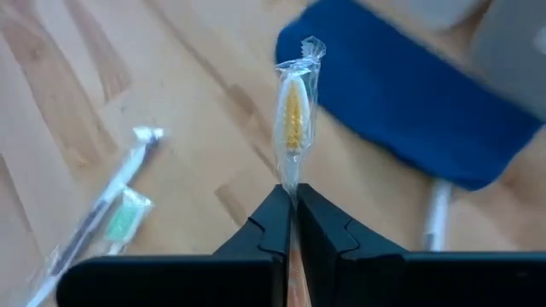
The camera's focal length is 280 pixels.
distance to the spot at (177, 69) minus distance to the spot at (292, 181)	143 mm
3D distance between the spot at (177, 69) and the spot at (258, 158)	114 mm
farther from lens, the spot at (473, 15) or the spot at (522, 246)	The spot at (473, 15)
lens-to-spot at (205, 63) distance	245 mm
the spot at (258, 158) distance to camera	210 mm
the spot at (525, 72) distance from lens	179 mm
